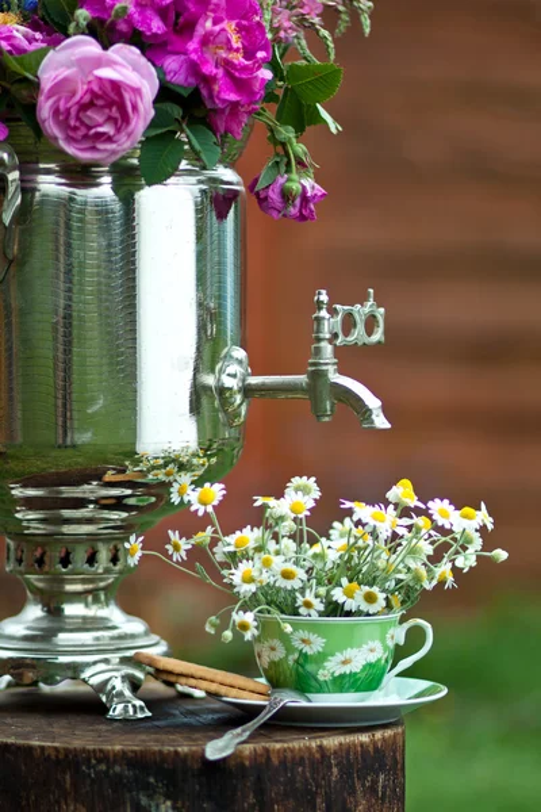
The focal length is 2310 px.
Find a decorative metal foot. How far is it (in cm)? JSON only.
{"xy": [118, 692], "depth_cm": 144.5}
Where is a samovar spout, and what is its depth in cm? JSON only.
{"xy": [317, 372], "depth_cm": 145.5}
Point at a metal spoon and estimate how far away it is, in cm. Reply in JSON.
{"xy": [252, 726], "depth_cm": 134.8}
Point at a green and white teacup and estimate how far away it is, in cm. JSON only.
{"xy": [334, 654], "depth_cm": 138.5}
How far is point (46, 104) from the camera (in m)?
1.342
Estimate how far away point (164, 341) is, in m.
1.442
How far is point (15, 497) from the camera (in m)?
1.457
